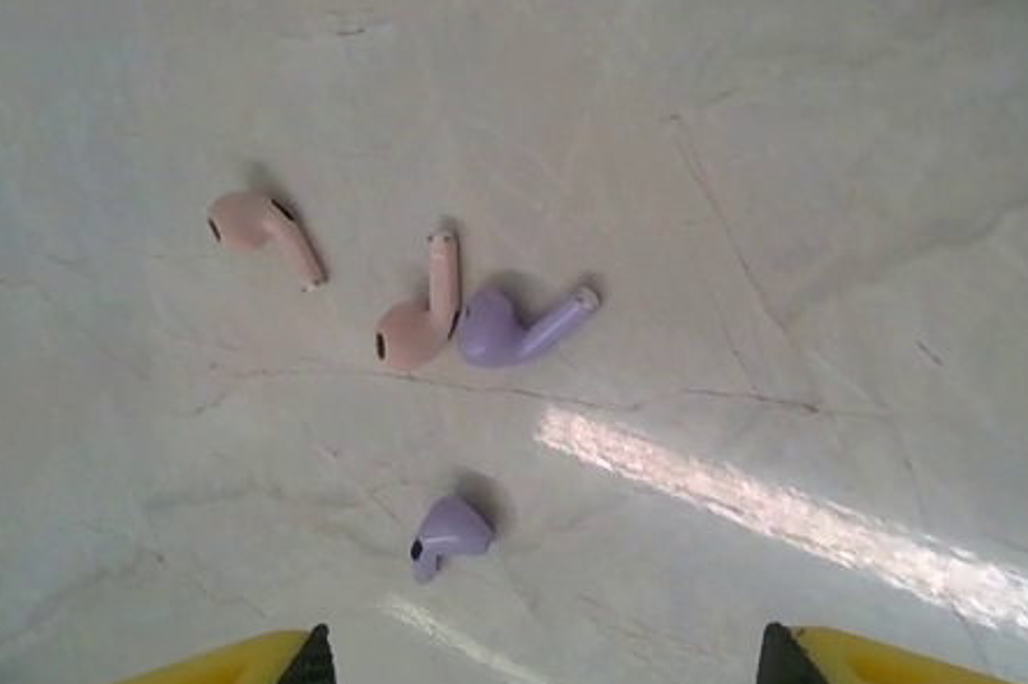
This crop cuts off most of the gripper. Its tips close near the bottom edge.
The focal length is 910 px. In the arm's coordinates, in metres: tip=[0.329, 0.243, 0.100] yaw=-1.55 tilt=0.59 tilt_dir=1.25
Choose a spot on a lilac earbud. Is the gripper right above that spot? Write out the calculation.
Lilac earbud: at (495, 332)
Going straight down, the gripper lands at: (804, 408)
Error right in the image ≈ -0.063 m
Error up in the image ≈ 0.008 m
Image right, in the arm's axes = (cos(yaw), sin(yaw)) = (cos(-1.55), sin(-1.55)) = (0.021, -1.000)
Image up, in the arm's axes = (-sin(yaw), cos(yaw)) = (1.000, 0.021)
Move = error right · image right + error up · image up = -0.063 · (0.021, -1.000) + 0.008 · (1.000, 0.021) = (0.007, 0.063) m
Target = tip + move = (0.329, 0.243) + (0.007, 0.063) = (0.336, 0.306) m
Length of the move = √(0.007² + 0.063²) = 0.063 m
Lined up (within 0.02 m)? 0.063 ≥ 0.02, so no
